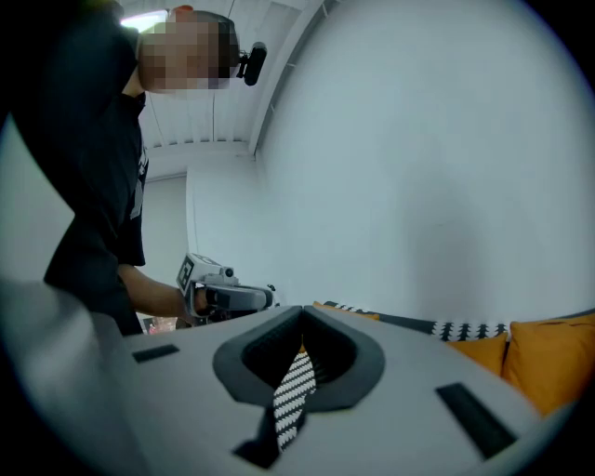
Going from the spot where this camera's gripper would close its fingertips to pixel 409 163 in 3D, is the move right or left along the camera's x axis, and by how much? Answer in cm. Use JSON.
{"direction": "right", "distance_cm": 40.7}

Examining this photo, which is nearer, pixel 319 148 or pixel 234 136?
pixel 319 148

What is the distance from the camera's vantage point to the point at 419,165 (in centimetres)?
38.1

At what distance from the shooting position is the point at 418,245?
0.435 meters

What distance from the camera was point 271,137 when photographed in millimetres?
1469

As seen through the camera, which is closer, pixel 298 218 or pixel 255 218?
pixel 298 218

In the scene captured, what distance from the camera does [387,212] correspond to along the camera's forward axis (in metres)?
0.538

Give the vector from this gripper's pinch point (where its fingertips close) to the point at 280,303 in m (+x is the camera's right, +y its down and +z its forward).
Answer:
(-0.237, 0.711, 1.412)

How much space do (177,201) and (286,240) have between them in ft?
5.169

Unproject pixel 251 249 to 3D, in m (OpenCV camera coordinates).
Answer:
(-0.624, 0.157, 1.696)

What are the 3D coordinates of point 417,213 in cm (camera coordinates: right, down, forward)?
(42.3, -8.6, 42.4)

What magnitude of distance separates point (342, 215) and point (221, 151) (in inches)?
76.13

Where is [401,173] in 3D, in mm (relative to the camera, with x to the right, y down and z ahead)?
(384, -246, 450)

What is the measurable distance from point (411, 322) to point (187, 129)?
2.655 m

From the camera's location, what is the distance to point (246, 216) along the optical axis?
5.740 ft

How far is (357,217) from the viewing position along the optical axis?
0.681 meters

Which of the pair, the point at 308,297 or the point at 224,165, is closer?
the point at 308,297

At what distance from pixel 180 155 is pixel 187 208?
0.737 meters

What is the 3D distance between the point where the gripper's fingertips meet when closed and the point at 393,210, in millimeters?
579

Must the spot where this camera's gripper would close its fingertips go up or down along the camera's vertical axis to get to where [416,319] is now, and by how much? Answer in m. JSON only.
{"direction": "down", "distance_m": 0.286}

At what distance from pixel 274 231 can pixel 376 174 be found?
1.304m

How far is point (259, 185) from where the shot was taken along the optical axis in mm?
1909

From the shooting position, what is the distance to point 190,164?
1.487 m

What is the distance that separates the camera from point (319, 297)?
3.439 feet

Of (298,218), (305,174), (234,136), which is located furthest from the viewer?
(234,136)

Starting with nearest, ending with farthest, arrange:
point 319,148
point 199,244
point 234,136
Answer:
point 319,148 < point 199,244 < point 234,136

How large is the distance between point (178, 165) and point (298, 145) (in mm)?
1702
